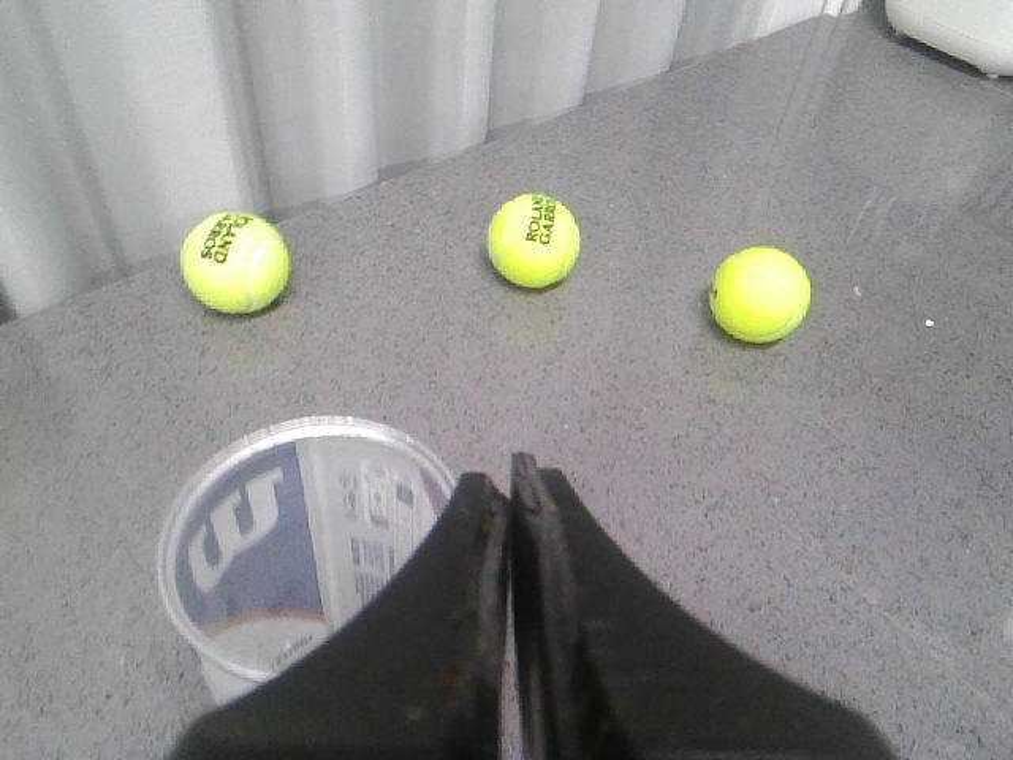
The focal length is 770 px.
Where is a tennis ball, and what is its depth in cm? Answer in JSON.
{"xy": [233, 257], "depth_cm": 49.3}
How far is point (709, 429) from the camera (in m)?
0.498
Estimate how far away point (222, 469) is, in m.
0.216
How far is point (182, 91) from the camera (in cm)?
51.2
